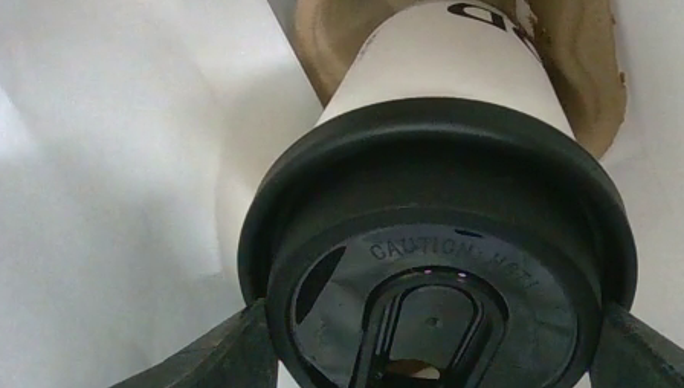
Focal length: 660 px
The z-distance from the camera to pixel column 194, row 228 is 10.3 inches.
The z-distance from the camera to pixel column 518, row 71 is 6.4 inches.
The z-distance from the camera to pixel column 116, row 239 is 9.7 inches.
The z-distance from the camera to pixel column 590, row 37 is 8.9 inches.
The z-distance from the camera to pixel column 194, row 48 is 10.2 inches.
The z-distance from the camera to pixel column 339, row 384 is 5.7 inches.
Measured from the camera, pixel column 3, row 342 is 9.0 inches away.
